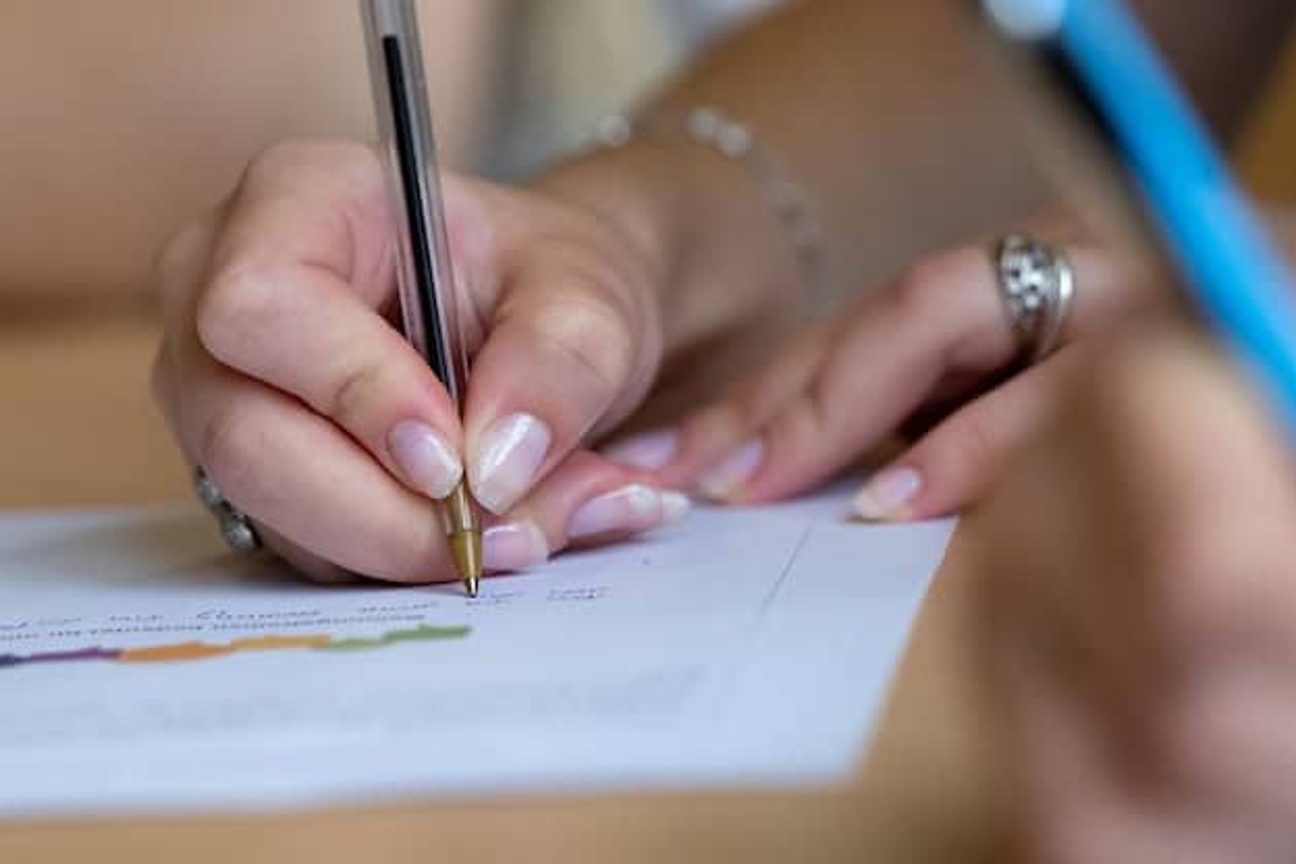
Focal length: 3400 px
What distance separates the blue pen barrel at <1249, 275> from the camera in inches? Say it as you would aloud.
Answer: Twelve inches
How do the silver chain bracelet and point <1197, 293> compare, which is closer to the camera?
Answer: Point <1197, 293>
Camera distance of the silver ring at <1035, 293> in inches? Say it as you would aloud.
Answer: Nineteen inches
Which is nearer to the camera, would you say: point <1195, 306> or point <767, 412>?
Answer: Point <1195, 306>
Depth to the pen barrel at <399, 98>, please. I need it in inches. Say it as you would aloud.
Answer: Eighteen inches
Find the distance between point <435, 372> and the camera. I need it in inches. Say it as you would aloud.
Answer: Eighteen inches
